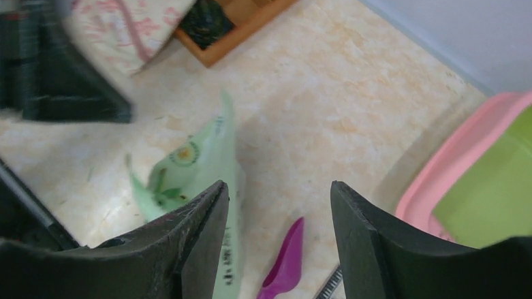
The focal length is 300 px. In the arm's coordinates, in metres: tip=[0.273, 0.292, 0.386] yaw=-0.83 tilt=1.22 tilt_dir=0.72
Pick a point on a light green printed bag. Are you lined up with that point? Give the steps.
Light green printed bag: at (201, 163)
Spot straight below the gripper: (269, 232)
Gap right in the image: about -0.095 m
Gap up in the image: about 0.079 m
Image right, in the arm's axes = (cos(yaw), sin(yaw)) = (cos(-0.83), sin(-0.83)) = (0.675, -0.738)
Image up, in the arm's axes = (-sin(yaw), cos(yaw)) = (0.738, 0.675)
Move = gap right * image right + gap up * image up = -0.095 * (0.675, -0.738) + 0.079 * (0.738, 0.675) = (-0.006, 0.123) m
Target = tip + move = (0.273, 0.292) + (-0.006, 0.123) = (0.267, 0.415) m
Distance to move = sqrt((-0.006)^2 + 0.123^2) = 0.123 m
Lined up (within 0.02 m)? 0.123 >= 0.02, so no
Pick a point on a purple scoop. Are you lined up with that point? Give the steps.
Purple scoop: at (283, 277)
Spot straight below the gripper: (269, 232)
Gap right in the image: about 0.021 m
Gap up in the image: about -0.067 m
Image right, in the arm's axes = (cos(yaw), sin(yaw)) = (cos(-0.83), sin(-0.83)) = (0.675, -0.738)
Image up, in the arm's axes = (-sin(yaw), cos(yaw)) = (0.738, 0.675)
Move = gap right * image right + gap up * image up = 0.021 * (0.675, -0.738) + (-0.067) * (0.738, 0.675) = (-0.035, -0.061) m
Target = tip + move = (0.273, 0.292) + (-0.035, -0.061) = (0.238, 0.231) m
Distance to move = sqrt((-0.035)^2 + (-0.061)^2) = 0.070 m
Lined up (within 0.02 m)? 0.070 >= 0.02, so no
